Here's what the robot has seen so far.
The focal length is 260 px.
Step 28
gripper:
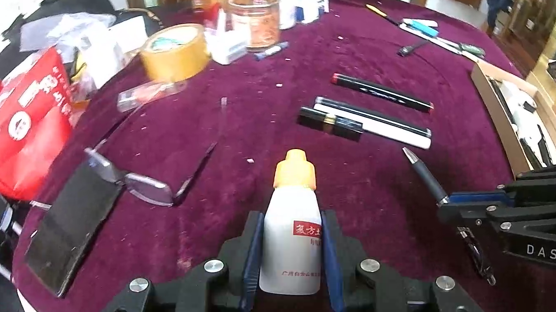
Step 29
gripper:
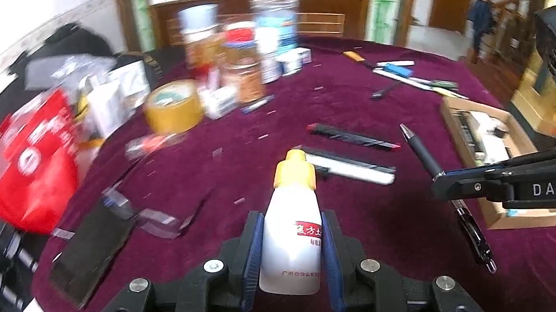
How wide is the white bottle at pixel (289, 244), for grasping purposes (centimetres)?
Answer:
roughly 2.5 cm
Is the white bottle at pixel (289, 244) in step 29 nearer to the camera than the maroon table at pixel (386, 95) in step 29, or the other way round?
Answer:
The white bottle is the nearer one.
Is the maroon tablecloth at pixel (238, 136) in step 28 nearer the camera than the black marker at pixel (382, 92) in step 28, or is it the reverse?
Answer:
Going with the maroon tablecloth.
